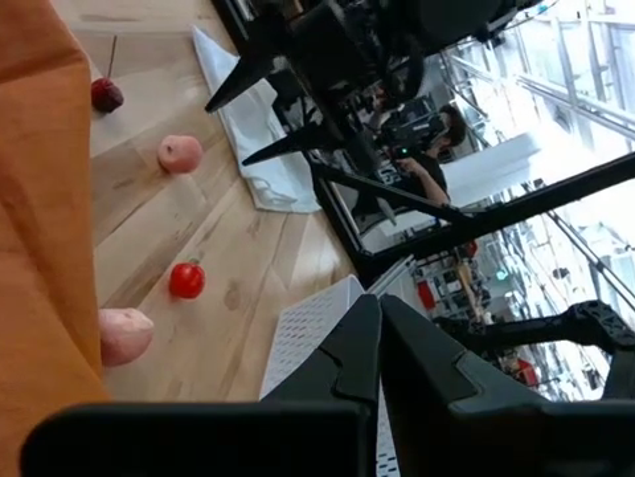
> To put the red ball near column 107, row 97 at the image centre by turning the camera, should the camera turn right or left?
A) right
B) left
B)
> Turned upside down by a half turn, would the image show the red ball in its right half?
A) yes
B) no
A)
